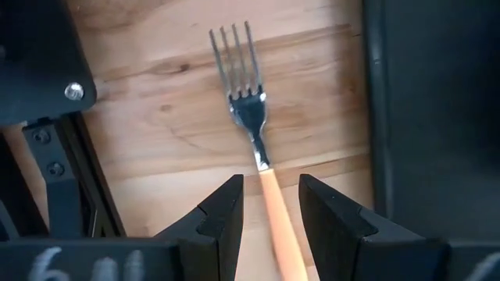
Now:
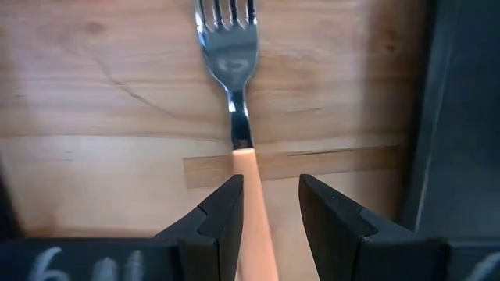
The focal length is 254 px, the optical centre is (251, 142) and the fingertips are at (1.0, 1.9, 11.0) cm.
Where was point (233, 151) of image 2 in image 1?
[259, 171]
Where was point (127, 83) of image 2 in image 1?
[186, 137]
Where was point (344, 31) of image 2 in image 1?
[321, 85]
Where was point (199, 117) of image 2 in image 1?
[234, 152]
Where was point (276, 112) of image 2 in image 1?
[284, 141]
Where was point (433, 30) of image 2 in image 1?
[370, 74]
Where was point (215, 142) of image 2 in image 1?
[246, 167]
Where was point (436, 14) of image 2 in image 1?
[369, 64]
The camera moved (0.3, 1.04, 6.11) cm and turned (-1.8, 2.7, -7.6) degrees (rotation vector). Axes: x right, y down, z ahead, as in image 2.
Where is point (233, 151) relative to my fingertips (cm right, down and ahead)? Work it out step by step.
Match in image 1: (259, 171)
Lens distortion: small
With the camera's turn undone = (259, 171) rotated by (1.8, -2.7, 7.6) degrees = (244, 163)
Disparity in y = 163 - 151 = 12 px
Pixels from centre = 163 - 142 = 21 px
Depth = (focal length × move down - pixels from centre × move ahead) / disparity = (254 × 1.04 - 21 × 6.11) / 12 = (264.16 - 128.31) / 12 = 135.85 / 12 = 11.3 cm
Right of the camera = (x - centre x) × depth / focal length = (233 - 251) × 11.3 / 254 = -0.8 cm
Down from the camera = (y - centre y) × depth / focal length = (151 - 142) × 11.3 / 254 = 0.4 cm
From the fingertips = (right, down, depth) - fingertips = (-0.8, 0.4, 11.3) - (1.0, 1.9, 11.0) = (-1.8, -1.5, 0.3) cm
If I closed now, would that point be between the fingertips? maybe
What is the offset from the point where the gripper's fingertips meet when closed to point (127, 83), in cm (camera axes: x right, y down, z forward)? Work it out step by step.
Match in image 1: (186, 137)
Lens distortion: small
With the camera's turn undone = (186, 137) rotated by (1.8, -2.7, 7.6) degrees = (175, 119)
Disparity in x = 175 - 127 = 48 px
Pixels from centre = 175 - 251 = -76 px
Depth = (focal length × move right - pixels from centre × move ahead) / disparity = (254 × 0.3 - (-76) × 6.11) / 48 = (76.2 - (-464.36)) / 48 = 540.56 / 48 = 11.3 cm
Right of the camera = (x - centre x) × depth / focal length = (127 - 251) × 11.3 / 254 = -5.5 cm
Down from the camera = (y - centre y) × depth / focal length = (83 - 142) × 11.3 / 254 = -2.6 cm
From the fingertips = (right, down, depth) - fingertips = (-5.5, -2.6, 11.3) - (1.0, 1.9, 11.0) = (-6.5, -4.5, 0.3) cm
If I closed now, would that point be between the fingertips? no
